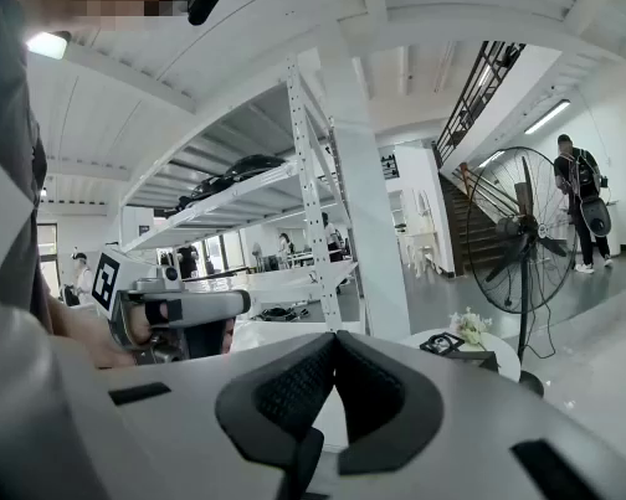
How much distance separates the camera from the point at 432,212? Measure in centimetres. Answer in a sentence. The depth is 265.9 centimeters.
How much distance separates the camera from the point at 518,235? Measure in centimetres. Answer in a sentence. The depth is 55.2 centimeters.
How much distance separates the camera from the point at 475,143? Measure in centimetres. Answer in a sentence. The depth is 258.9 centimeters.
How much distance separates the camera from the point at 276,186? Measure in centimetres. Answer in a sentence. The depth is 72.4 centimeters.
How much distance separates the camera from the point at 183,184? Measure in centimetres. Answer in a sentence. The depth is 125.7 centimeters.
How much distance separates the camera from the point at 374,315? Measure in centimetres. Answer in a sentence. The depth is 98.1 centimeters.
